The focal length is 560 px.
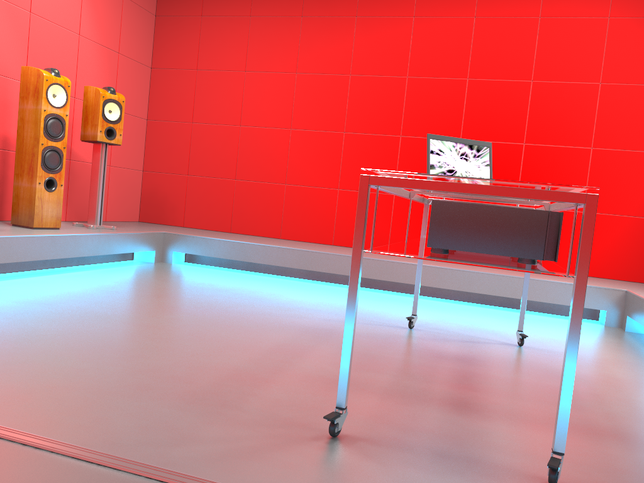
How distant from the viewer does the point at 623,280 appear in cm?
431

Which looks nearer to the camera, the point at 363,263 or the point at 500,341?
the point at 500,341

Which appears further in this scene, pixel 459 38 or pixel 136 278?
pixel 459 38

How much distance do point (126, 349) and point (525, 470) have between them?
1375mm

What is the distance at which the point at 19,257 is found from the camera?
3.15 m

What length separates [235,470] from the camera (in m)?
1.20

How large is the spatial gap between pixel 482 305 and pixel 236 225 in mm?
2390

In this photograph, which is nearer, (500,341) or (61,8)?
(500,341)

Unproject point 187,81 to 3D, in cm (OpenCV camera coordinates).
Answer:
(-128, -153, 532)

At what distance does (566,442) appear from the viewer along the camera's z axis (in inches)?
61.3

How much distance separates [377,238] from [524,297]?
2.19 m

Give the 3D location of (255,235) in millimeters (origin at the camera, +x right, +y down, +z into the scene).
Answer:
(-615, -55, 5166)

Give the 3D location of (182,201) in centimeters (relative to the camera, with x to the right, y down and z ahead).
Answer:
(-134, -38, 537)

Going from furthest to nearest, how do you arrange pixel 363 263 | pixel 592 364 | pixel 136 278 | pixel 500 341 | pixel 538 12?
pixel 538 12 > pixel 363 263 > pixel 136 278 > pixel 500 341 > pixel 592 364

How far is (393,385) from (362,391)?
5.7 inches

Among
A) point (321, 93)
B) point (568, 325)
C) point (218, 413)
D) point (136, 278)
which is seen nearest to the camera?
point (568, 325)

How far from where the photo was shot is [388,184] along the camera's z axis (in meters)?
1.38

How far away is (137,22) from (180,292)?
3091 millimetres

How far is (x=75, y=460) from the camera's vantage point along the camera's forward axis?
0.67 metres

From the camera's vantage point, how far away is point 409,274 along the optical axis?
13.0ft

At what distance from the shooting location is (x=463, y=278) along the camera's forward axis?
387 centimetres

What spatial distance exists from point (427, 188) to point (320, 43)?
3.94 metres

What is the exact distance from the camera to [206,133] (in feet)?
17.3
